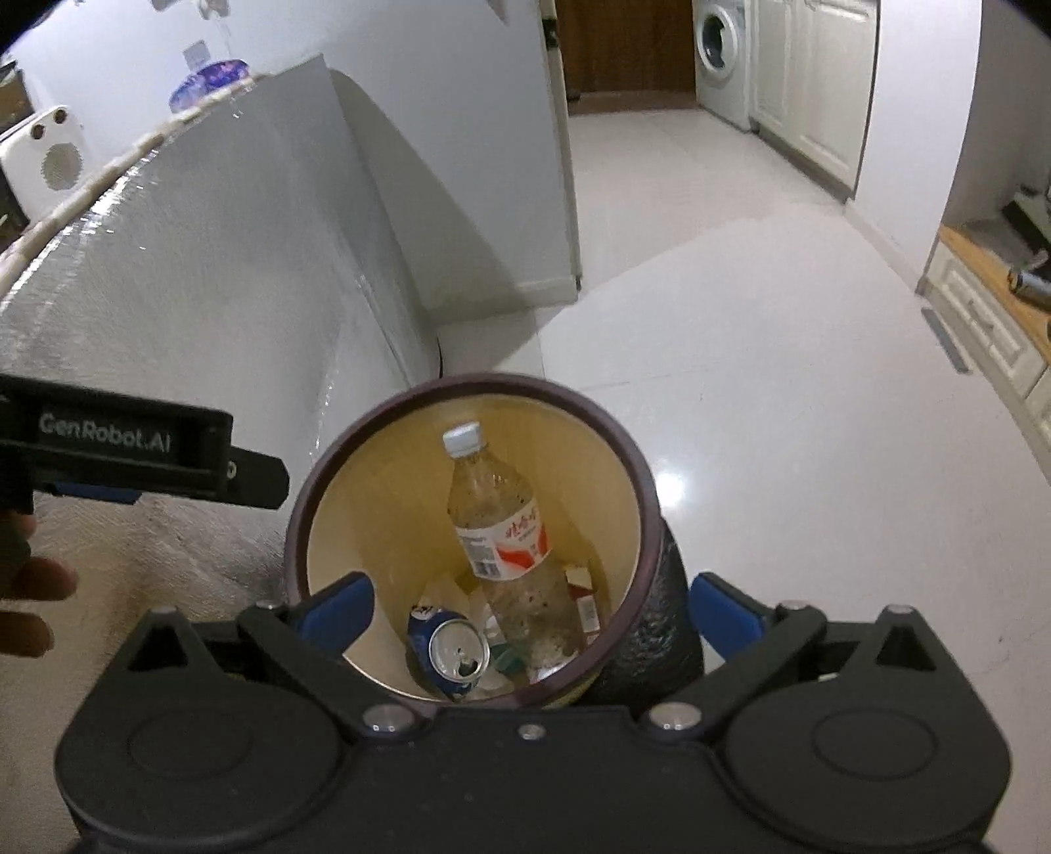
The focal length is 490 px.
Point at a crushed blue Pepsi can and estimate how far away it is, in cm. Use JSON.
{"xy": [447, 642], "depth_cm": 36.6}
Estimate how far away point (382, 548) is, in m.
0.41
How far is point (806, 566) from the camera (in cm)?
74.8
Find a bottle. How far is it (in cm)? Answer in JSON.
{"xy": [494, 514], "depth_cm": 37.6}
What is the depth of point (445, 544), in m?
0.49
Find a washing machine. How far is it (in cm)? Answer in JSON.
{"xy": [728, 69], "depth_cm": 172.0}
